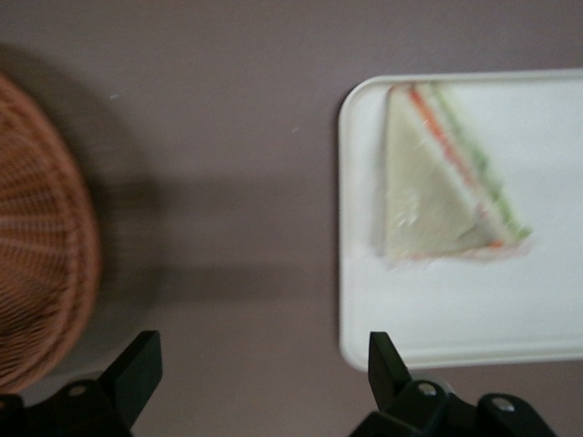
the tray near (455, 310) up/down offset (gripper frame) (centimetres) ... 6 down
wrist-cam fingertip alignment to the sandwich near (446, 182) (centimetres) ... 15 right, then 6 up
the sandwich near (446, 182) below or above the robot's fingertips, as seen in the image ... above
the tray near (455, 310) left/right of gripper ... right
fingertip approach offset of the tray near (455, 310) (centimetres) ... 17
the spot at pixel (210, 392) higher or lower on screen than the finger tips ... lower
